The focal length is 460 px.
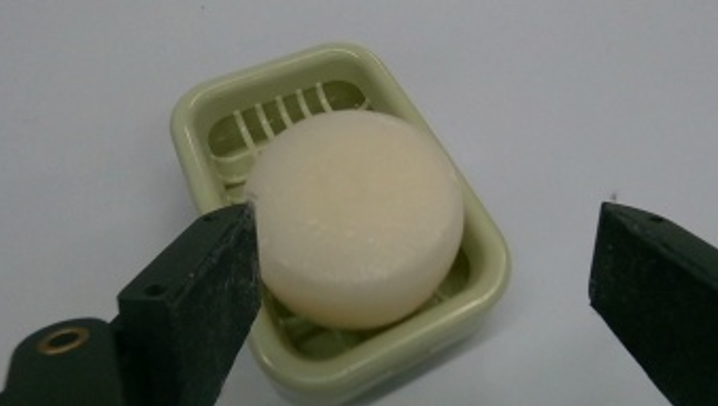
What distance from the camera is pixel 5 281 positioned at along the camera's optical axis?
6.76 inches

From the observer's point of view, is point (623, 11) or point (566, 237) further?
point (623, 11)

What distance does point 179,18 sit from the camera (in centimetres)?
24.1

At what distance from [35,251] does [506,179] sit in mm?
189

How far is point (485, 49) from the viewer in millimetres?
234

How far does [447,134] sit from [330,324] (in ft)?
0.356

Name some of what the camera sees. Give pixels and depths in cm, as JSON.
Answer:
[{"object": "round cream soap bar", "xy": [355, 213], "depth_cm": 13.6}, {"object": "pale green soap dish", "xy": [468, 213], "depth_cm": 15.1}]

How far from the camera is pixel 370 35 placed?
0.237 metres

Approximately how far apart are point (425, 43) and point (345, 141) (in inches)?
4.44

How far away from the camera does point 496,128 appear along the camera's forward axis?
8.24 inches

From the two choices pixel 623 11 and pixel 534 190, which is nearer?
pixel 534 190

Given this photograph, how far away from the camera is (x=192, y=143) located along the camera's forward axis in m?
0.164

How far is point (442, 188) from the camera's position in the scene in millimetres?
144

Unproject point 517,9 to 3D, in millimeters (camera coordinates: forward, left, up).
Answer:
(250, -87, 107)

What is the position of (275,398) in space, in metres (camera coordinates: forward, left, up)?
(0.153, 0.028, -0.065)

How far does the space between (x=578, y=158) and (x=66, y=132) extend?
8.88 inches

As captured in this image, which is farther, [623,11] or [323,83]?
[623,11]

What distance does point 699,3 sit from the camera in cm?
25.6
